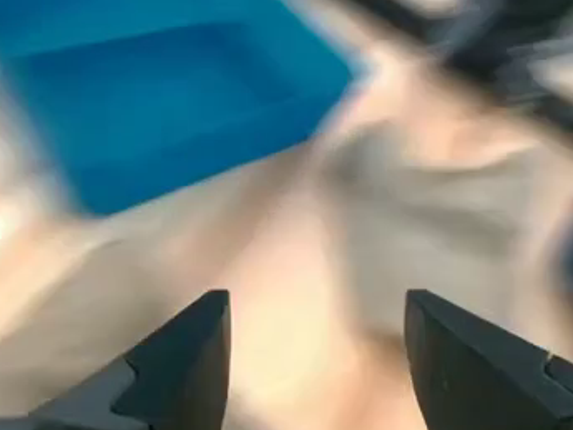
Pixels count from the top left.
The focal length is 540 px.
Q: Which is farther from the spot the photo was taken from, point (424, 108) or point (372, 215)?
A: point (424, 108)
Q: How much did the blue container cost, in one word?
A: Unknown
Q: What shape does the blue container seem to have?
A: It looks roughly rectangular, with straight sides and a corner pointing toward the bottom left.
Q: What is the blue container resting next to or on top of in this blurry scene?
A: It appears to be next to some crumpled-looking greyish-beige material on a pale surface.
